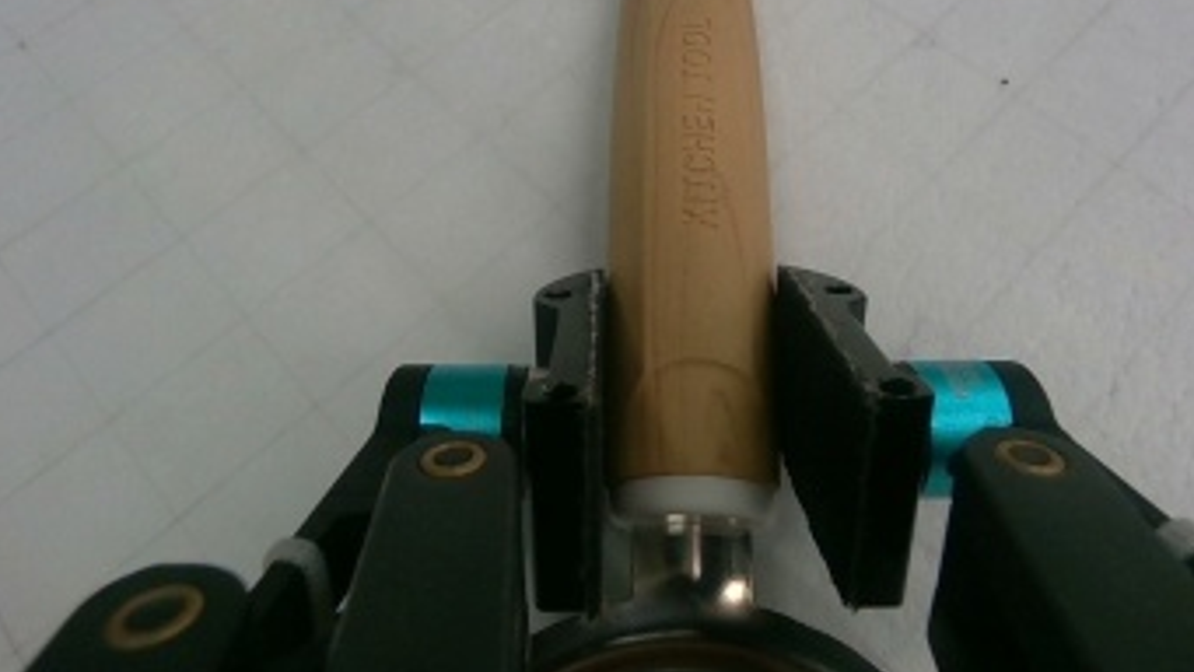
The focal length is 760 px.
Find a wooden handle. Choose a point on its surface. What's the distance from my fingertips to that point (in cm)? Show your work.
Where the fingertips would meet: at (672, 351), depth: about 11.2 cm
Wooden handle: at (691, 225), depth: about 9.3 cm
Ahead = object depth - fingertip depth = 9.3 - 11.2 = -1.9 cm
Right of the fingertips: about 0.1 cm
Down from the fingertips: about -1.6 cm
Straight-line distance = sqrt(ahead^2 + right^2 + down^2) = sqrt((-1.9)^2 + 0.1^2 + (-1.6)^2) = 2.5 cm
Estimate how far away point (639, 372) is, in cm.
8.6
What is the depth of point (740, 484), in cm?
8.0
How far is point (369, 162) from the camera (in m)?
0.128
